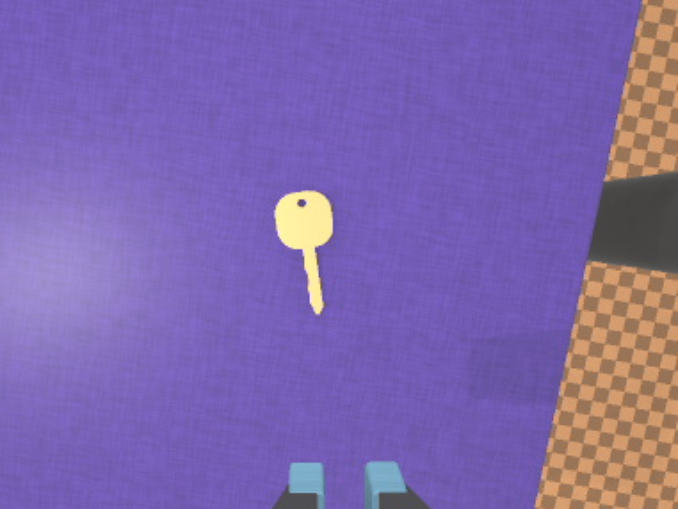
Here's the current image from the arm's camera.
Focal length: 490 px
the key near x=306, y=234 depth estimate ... 229 mm
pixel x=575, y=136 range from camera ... 234 mm
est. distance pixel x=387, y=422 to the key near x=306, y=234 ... 100 mm
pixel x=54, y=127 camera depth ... 223 mm
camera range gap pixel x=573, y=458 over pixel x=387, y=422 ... 692 mm
